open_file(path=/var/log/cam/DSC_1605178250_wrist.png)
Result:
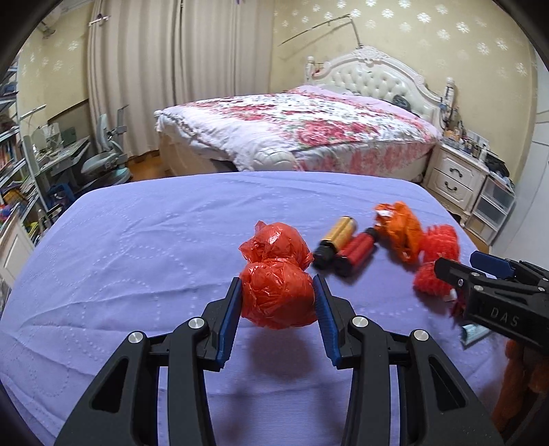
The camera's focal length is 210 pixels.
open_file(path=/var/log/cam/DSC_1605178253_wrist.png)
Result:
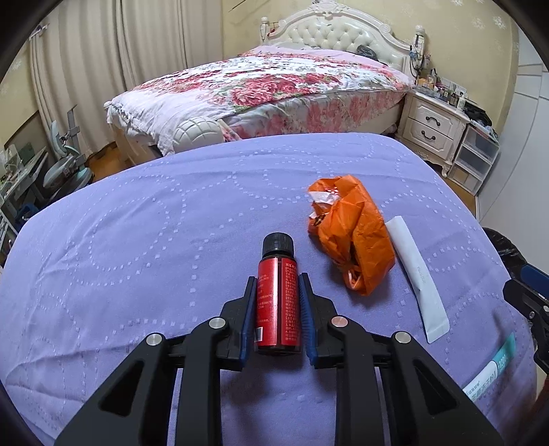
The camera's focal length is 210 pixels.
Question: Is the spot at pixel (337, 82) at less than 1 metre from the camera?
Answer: yep

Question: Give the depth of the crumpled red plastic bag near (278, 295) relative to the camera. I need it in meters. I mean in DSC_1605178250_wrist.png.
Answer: The crumpled red plastic bag near (278, 295) is at a depth of 0.102 metres.

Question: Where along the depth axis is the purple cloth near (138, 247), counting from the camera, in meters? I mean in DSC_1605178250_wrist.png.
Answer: The picture puts the purple cloth near (138, 247) at a depth of 0.213 metres.

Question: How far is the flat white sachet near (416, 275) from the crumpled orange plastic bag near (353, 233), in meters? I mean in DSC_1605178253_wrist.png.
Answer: The straight-line distance between the flat white sachet near (416, 275) and the crumpled orange plastic bag near (353, 233) is 0.059 metres.

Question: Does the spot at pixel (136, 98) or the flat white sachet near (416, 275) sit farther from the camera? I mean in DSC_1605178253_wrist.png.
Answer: Comparing how far the spot at pixel (136, 98) and the flat white sachet near (416, 275) are from the camera, the farther is the spot at pixel (136, 98).

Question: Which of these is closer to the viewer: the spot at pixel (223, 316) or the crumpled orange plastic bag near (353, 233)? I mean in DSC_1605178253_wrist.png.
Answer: Measured from the camera, the closer of the spot at pixel (223, 316) and the crumpled orange plastic bag near (353, 233) is the spot at pixel (223, 316).

